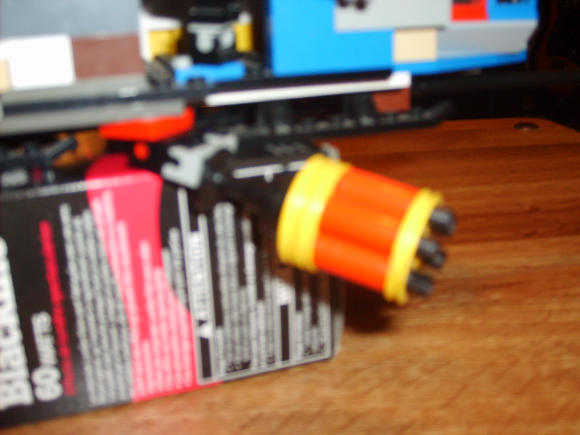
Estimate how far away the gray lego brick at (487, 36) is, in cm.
18.6
